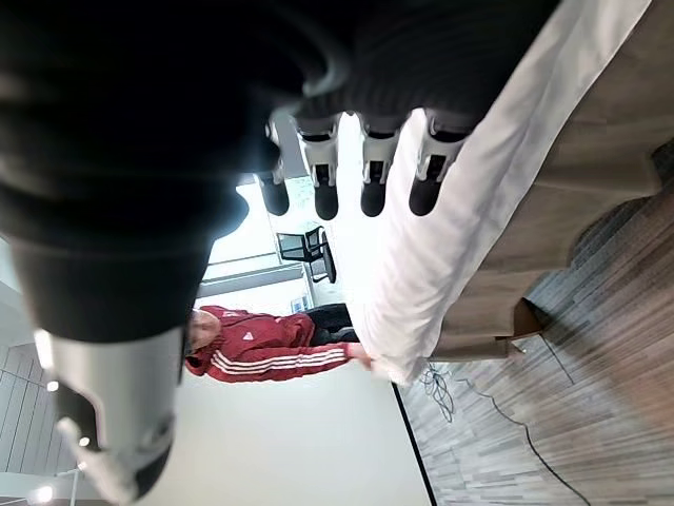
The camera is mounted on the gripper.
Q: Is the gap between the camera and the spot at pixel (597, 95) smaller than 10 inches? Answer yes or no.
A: no
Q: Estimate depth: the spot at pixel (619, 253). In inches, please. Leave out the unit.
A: 28.8
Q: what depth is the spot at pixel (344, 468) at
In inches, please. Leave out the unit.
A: 86.5
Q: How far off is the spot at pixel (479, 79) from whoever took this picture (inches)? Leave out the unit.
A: 3.6
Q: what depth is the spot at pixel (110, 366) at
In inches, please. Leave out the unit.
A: 2.7
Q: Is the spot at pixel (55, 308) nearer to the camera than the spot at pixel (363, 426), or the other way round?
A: spot at pixel (55, 308)
